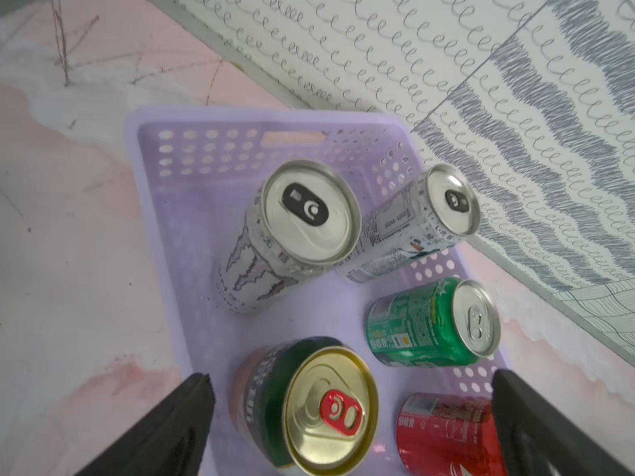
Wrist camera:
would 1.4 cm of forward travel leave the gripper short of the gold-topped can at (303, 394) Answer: yes
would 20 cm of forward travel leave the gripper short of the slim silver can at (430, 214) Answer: no
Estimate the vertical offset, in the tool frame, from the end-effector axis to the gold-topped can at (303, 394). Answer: 4.7 cm down
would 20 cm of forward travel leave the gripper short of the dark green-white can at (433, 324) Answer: no
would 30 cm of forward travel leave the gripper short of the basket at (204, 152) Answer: no
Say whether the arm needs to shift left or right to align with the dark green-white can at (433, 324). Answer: right
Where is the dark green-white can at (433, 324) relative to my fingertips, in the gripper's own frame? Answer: 6.2 cm right, 7.7 cm down, 10.4 cm forward
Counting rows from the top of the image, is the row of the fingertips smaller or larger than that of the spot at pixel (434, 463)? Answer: smaller
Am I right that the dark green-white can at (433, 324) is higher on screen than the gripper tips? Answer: yes
